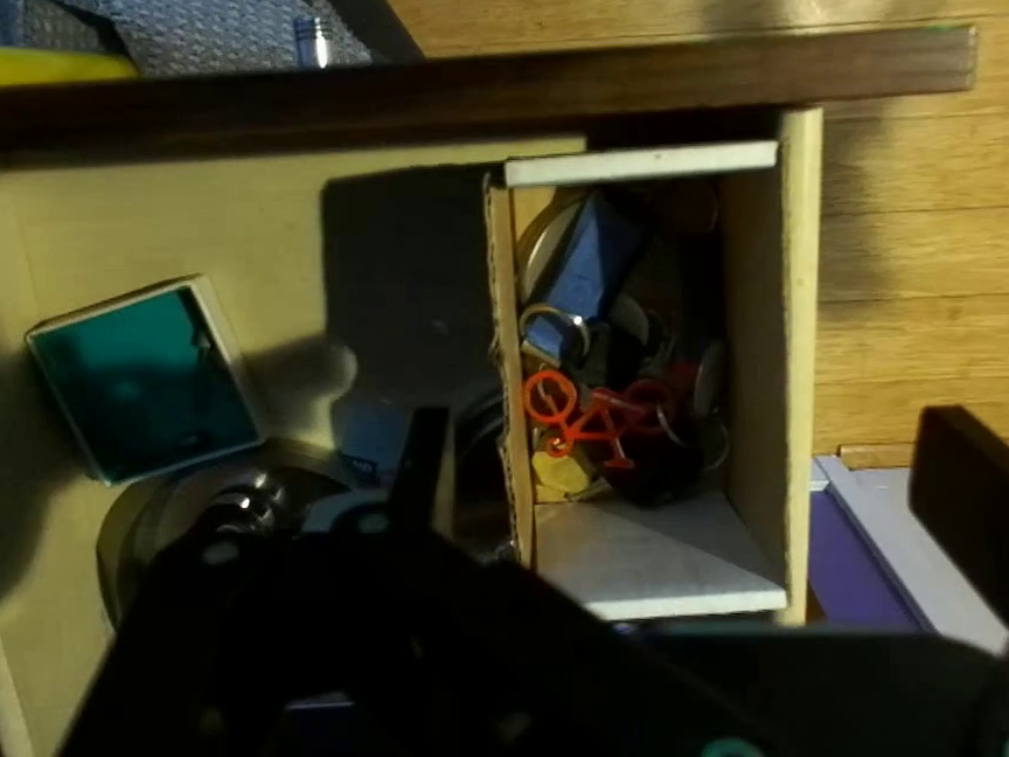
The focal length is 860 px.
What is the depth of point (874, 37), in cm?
20.4
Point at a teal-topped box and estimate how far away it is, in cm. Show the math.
Position in the image: (147, 384)
Edge pixels: (114, 301), (172, 470)
Size in pixels = sqrt((172 - 114)^2 + (470 - 301)^2) = 179 px
True size: about 7.2 cm
Distance from the camera = focal length * true size / size in pixels = 860 * 7.2 / 179 = 34.6 cm
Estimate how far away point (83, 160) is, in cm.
32.6
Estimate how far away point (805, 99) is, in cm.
20.9
